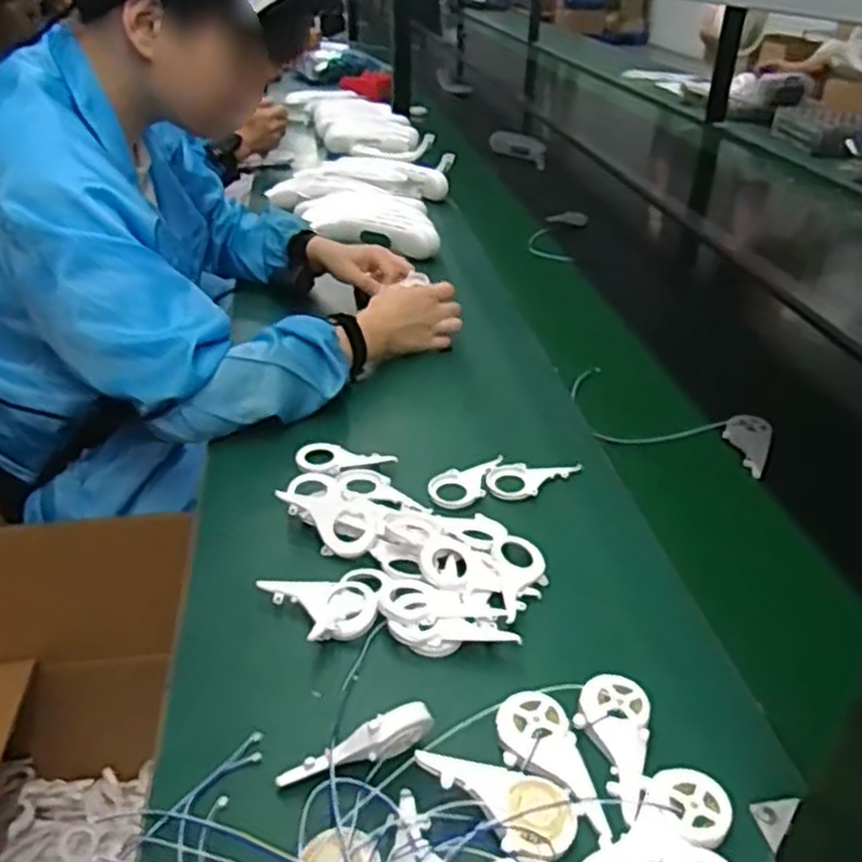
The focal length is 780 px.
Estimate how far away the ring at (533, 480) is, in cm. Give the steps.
Opposite edges: (488, 472), (581, 471)
Actual size ≈ 8.6 cm
Apparent size = √((581 - 488)² + (472 - 471)²) = 93 px
Depth = focal length × actual size / apparent size = 780 × 8.6 / 93 = 72.1 cm
